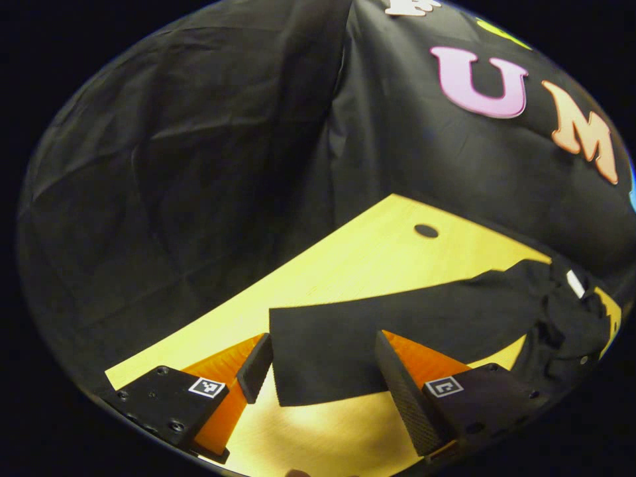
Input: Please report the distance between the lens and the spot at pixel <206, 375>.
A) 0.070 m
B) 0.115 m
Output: A
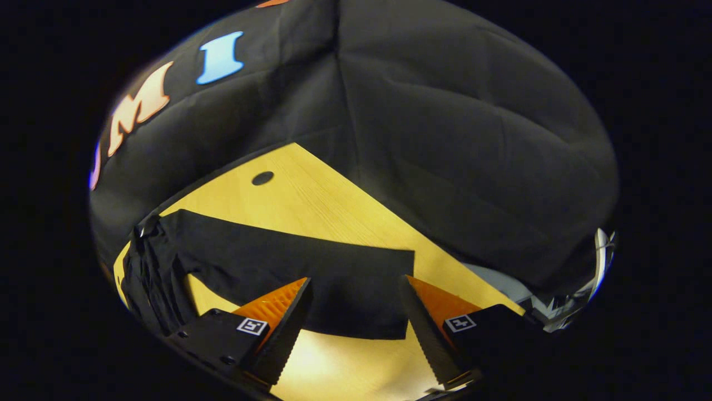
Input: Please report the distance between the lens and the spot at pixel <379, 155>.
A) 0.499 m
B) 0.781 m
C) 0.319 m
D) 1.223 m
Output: B
